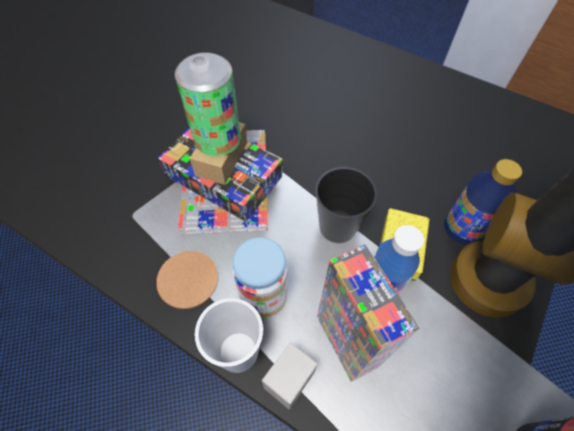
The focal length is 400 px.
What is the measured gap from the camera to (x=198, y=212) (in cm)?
61.0

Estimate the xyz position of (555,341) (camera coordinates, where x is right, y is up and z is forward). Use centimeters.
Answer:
(90.4, -42.4, 134.1)

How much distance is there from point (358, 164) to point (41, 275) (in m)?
1.316

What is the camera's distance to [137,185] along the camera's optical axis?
0.652 metres

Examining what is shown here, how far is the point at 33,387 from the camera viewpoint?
49.55 inches

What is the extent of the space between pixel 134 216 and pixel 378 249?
14.86 inches

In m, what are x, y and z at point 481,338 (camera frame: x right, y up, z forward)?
(0.256, -0.162, 0.524)

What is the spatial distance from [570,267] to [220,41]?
0.745 m

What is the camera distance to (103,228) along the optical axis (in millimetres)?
610

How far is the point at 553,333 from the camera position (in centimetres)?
135.5

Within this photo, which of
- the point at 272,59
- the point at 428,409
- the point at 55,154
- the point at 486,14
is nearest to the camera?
the point at 428,409

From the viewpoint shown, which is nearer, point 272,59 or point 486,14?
point 272,59

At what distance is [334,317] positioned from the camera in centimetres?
45.1

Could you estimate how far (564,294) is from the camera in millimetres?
1427

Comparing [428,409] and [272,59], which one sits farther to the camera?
[272,59]

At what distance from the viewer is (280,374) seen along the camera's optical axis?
1.447 feet

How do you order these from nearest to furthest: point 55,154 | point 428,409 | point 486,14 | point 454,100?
1. point 428,409
2. point 55,154
3. point 454,100
4. point 486,14

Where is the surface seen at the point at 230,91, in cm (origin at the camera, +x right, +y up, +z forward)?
(-6.8, 14.8, 47.4)

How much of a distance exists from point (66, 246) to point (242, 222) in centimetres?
26.4

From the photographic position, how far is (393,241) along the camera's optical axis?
0.430 metres

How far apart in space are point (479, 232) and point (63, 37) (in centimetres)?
89.9

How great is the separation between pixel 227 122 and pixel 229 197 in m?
0.112
